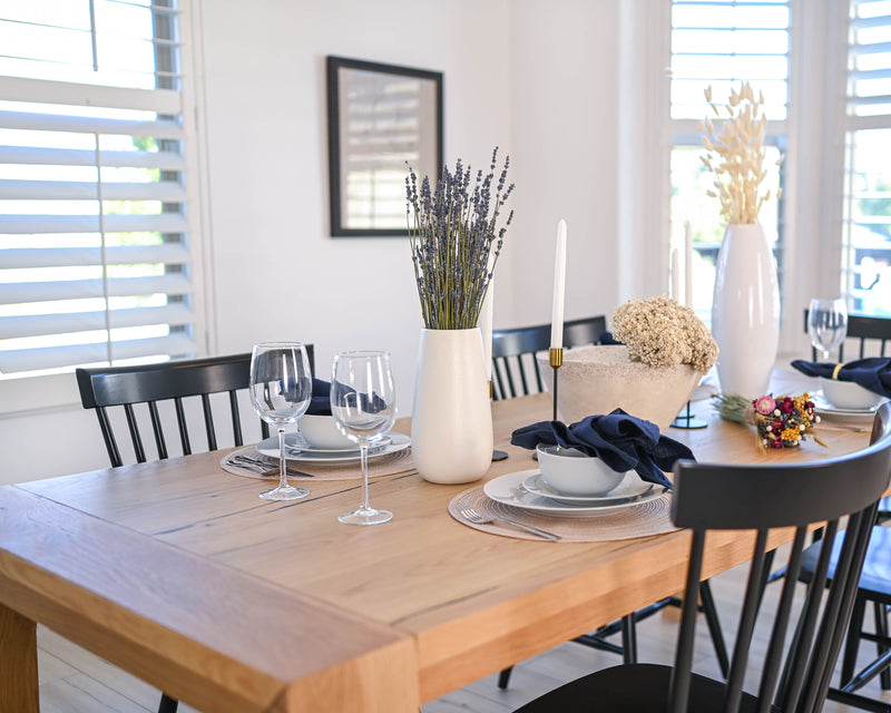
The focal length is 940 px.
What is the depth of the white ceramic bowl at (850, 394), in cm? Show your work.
Endpoints: (821, 391), (882, 401)
Actual span ~ 12.9 cm
Apparent span = sqrt((882 - 821)**2 + (401 - 391)**2) = 62 px
Depth = focal length * actual span / apparent span = 940 * 12.9 / 62 = 195.6 cm
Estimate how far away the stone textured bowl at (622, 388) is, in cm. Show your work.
Endpoints: (558, 379), (695, 391)
Actual span ~ 24.2 cm
Apparent span = sqrt((695 - 558)**2 + (391 - 379)**2) = 138 px
Depth = focal length * actual span / apparent span = 940 * 24.2 / 138 = 164.8 cm
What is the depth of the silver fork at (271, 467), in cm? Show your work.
Endpoints: (234, 456), (311, 478)
Actual span ~ 13.6 cm
Apparent span = sqrt((311 - 234)**2 + (478 - 456)**2) = 80 px
Depth = focal length * actual span / apparent span = 940 * 13.6 / 80 = 159.8 cm
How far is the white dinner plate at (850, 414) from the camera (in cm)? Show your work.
Endpoints: (810, 394), (879, 406)
Actual span ~ 14.4 cm
Apparent span = sqrt((879 - 810)**2 + (406 - 394)**2) = 70 px
Depth = focal length * actual span / apparent span = 940 * 14.4 / 70 = 193.4 cm
